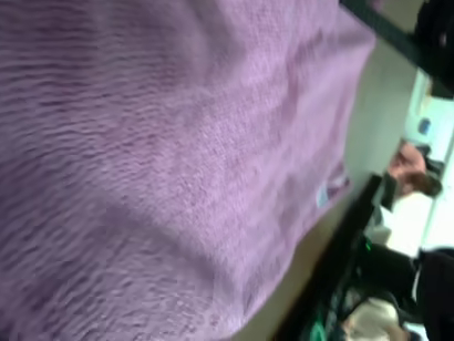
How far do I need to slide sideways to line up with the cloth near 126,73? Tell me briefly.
0.031m left to line up with the cloth near 126,73.

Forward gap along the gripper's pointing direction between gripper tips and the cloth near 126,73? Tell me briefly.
The cloth near 126,73: 0.021m.

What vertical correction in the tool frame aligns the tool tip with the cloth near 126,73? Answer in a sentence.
Go 0.047m up.

